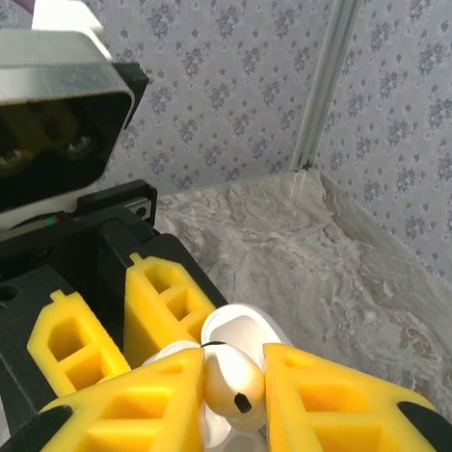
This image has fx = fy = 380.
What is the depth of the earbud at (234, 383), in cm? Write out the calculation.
Physical span ≈ 1.8 cm
Endpoints: (233, 347), (236, 428)
Apparent span = √((236 - 233)² + (428 - 347)²) = 81 px
Depth = focal length · physical span / apparent span = 380 · 1.8 / 81 = 8.4 cm
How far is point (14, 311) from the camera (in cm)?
10.7
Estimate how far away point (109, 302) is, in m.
0.148
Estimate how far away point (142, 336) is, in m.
0.131
